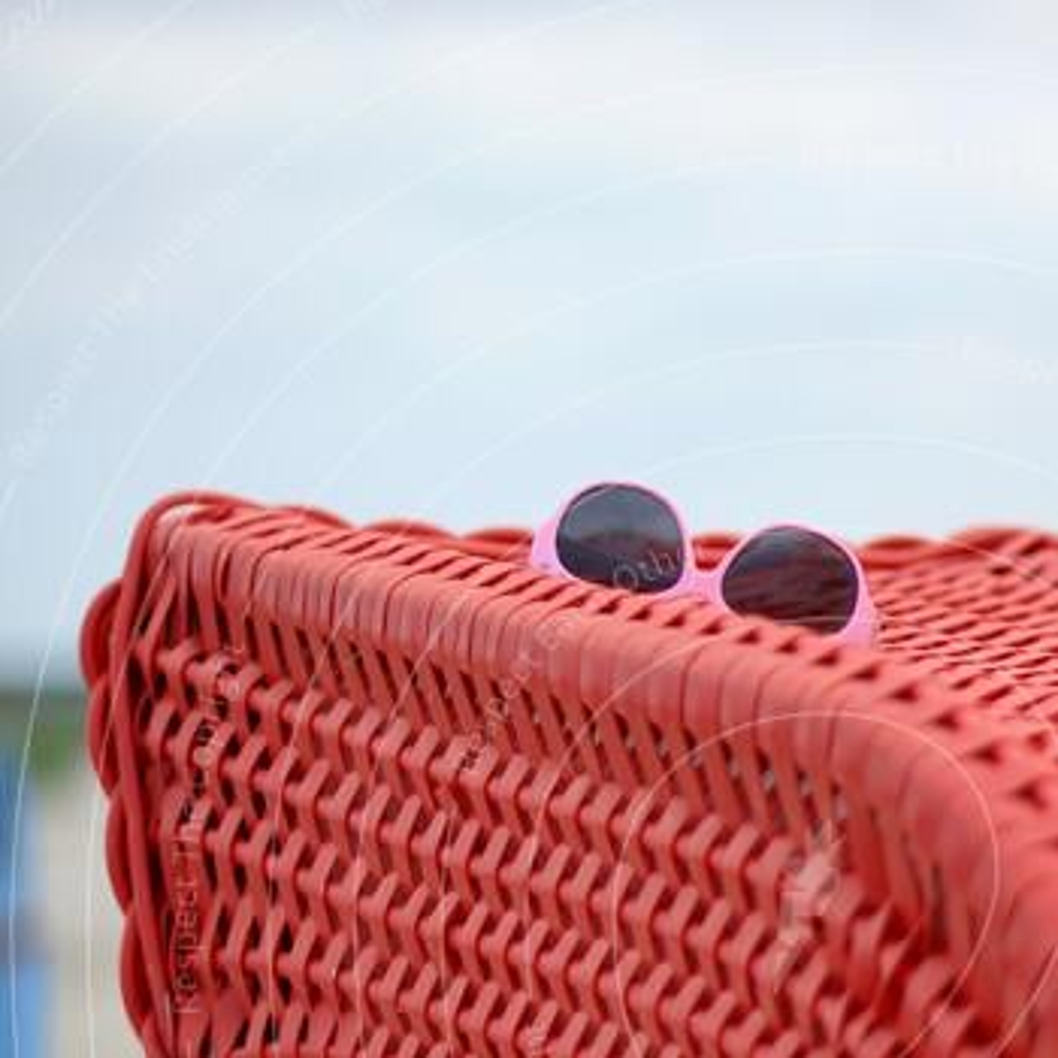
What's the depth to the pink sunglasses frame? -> around 1.56 meters
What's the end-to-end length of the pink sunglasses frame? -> around 0.12 meters
